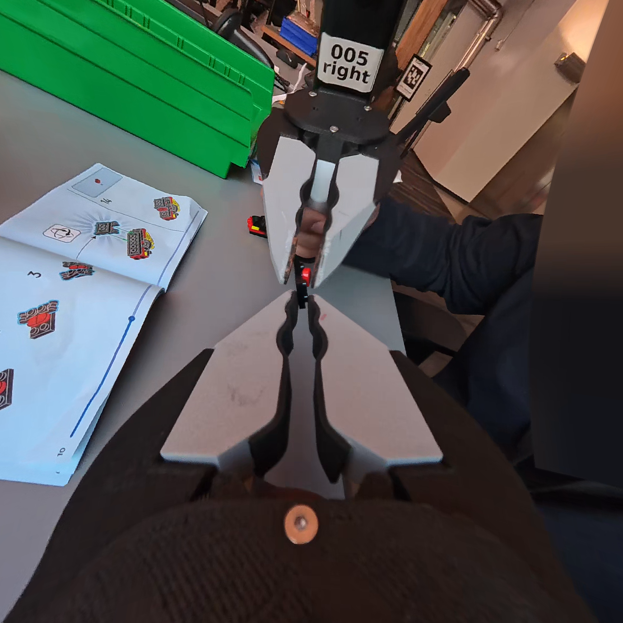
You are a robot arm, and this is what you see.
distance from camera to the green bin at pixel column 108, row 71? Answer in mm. 295 mm
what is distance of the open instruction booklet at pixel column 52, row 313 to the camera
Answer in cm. 14.6 cm
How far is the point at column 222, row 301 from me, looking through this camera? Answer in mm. 234 mm
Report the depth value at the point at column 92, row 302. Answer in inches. 6.2 in
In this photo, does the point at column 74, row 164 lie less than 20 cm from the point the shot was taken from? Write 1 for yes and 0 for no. 0
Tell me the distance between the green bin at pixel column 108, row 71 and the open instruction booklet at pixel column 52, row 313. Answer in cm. 29.2 cm
